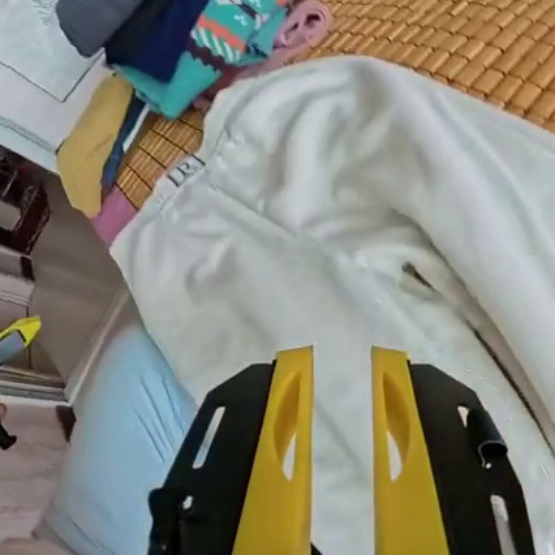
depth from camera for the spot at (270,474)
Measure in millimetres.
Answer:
71 millimetres.
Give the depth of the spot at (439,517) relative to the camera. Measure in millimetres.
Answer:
54 millimetres.
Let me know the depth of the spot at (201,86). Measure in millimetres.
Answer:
506 millimetres.
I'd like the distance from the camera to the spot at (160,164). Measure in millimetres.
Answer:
618 millimetres.
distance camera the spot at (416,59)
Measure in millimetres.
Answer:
387 millimetres.
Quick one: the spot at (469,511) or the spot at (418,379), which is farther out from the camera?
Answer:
The spot at (418,379).
